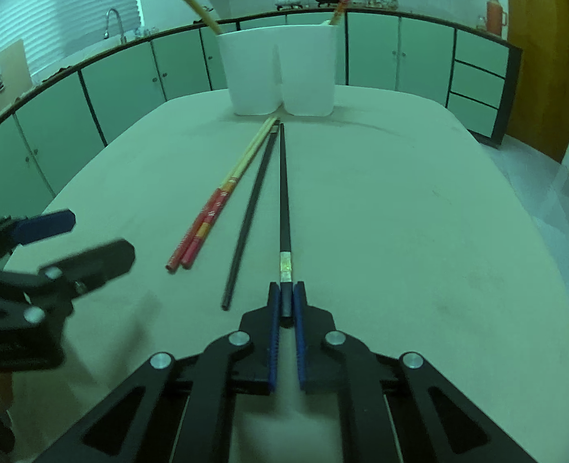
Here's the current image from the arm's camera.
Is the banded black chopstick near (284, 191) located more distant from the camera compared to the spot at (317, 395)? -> yep
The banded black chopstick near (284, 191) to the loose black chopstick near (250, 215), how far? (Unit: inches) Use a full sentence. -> Measured point to point, the banded black chopstick near (284, 191) and the loose black chopstick near (250, 215) are 1.3 inches apart.
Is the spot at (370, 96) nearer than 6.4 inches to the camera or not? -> nope
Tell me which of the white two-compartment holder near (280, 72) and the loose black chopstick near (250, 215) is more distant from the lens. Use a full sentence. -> In this photo, of the white two-compartment holder near (280, 72) and the loose black chopstick near (250, 215), the more distant one is the white two-compartment holder.
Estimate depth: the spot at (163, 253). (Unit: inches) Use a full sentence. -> Along the camera's viewing axis, the spot at (163, 253) is 6.2 inches out.
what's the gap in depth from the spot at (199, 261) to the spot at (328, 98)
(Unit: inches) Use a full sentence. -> Seen from the camera, the spot at (328, 98) lies further off than the spot at (199, 261) by about 5.1 inches.
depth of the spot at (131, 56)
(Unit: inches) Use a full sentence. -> Measured from the camera, the spot at (131, 56) is 38.8 inches away.
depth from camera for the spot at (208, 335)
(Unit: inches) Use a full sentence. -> The distance between the camera and the spot at (208, 335) comes out to 4.6 inches.
